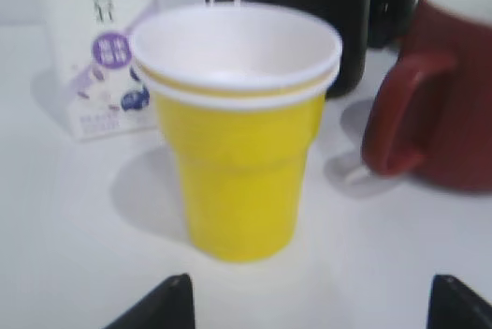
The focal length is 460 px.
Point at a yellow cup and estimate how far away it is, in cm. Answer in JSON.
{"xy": [239, 124], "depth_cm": 13.9}
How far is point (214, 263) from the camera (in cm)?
18.7
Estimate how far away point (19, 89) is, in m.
0.294
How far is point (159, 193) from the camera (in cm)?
22.1
